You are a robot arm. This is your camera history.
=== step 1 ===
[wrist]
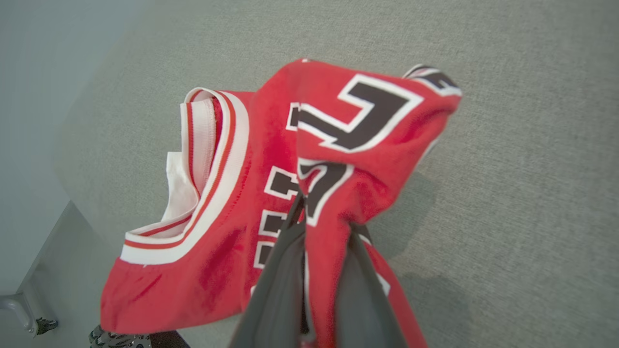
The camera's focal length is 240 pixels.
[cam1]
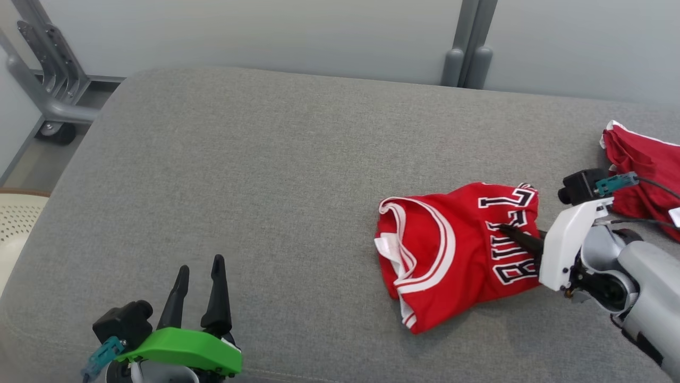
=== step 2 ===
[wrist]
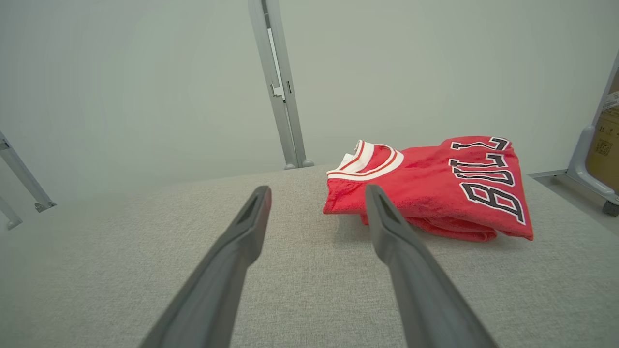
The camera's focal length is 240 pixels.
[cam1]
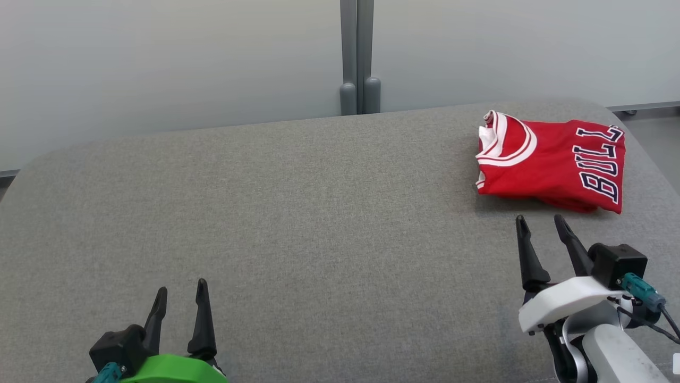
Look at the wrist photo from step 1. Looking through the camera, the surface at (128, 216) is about 25 centimeters away.
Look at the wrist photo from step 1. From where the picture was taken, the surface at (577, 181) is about 10 centimeters away.
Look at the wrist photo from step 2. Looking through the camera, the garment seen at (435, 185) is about 24 centimeters away.
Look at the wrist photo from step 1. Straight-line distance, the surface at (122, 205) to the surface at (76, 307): 62 centimeters.
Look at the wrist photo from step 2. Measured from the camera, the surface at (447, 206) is 23 centimeters away.
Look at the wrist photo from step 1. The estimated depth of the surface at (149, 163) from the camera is 25 centimeters.
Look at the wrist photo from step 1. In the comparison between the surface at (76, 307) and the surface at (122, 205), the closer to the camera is the surface at (122, 205).
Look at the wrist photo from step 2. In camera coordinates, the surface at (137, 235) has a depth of 35 centimeters.
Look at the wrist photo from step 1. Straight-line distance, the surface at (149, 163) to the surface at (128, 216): 6 centimeters.
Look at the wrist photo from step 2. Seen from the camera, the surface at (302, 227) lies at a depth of 30 centimeters.
